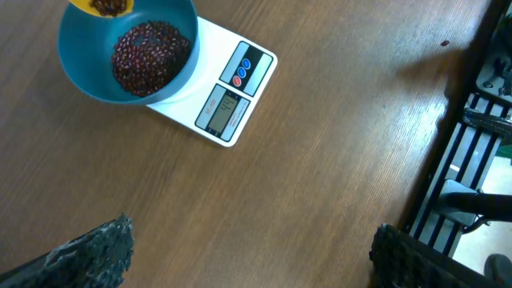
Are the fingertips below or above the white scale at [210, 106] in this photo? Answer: below
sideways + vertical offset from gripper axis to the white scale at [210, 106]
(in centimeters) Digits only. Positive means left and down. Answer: +6.5, +4.1
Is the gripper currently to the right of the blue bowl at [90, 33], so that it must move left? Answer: yes
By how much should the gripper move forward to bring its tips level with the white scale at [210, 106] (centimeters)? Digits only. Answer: 28.1
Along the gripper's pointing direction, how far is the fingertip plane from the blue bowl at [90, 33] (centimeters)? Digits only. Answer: 29.3
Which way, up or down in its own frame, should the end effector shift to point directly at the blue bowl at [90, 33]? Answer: up
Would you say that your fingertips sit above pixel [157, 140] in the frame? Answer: no
